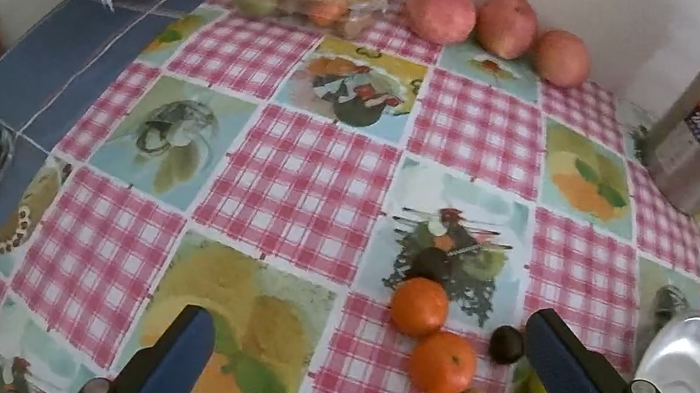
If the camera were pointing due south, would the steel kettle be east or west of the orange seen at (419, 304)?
West

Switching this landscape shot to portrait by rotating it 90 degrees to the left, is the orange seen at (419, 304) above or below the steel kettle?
Below

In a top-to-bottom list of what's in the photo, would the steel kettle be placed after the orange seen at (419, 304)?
No

